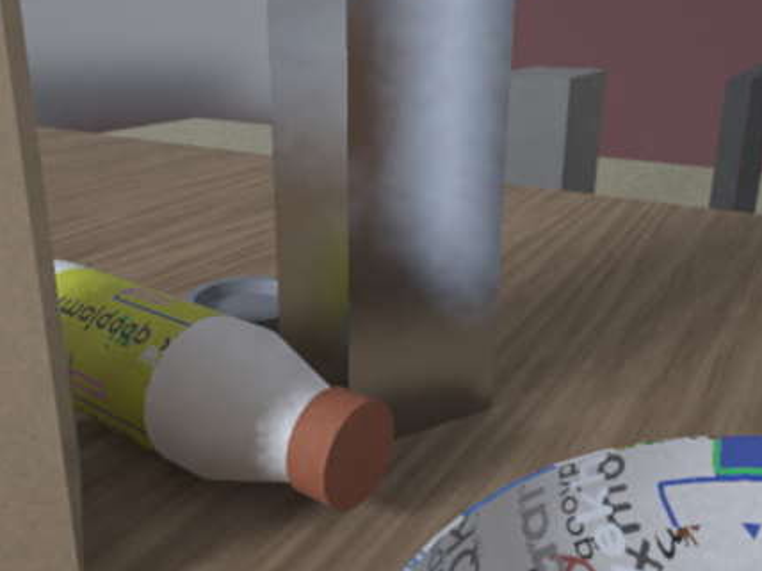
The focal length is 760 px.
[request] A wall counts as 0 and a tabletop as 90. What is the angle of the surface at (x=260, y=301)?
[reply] 88 degrees
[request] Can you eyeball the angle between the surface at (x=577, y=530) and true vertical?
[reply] 29 degrees
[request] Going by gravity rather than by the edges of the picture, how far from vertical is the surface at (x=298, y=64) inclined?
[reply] 0 degrees
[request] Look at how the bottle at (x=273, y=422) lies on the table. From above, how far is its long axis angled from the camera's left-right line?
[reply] 37 degrees
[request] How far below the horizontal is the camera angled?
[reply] 20 degrees
